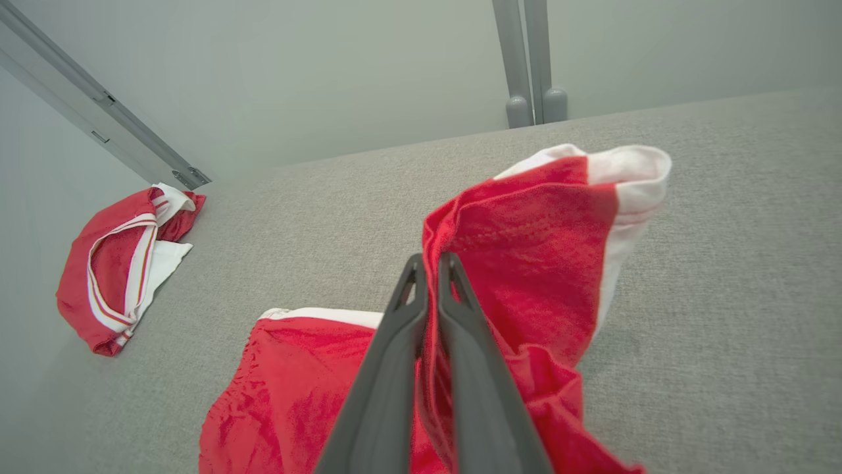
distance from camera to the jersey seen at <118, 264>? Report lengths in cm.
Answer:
39.9
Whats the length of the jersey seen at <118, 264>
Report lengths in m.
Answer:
0.205
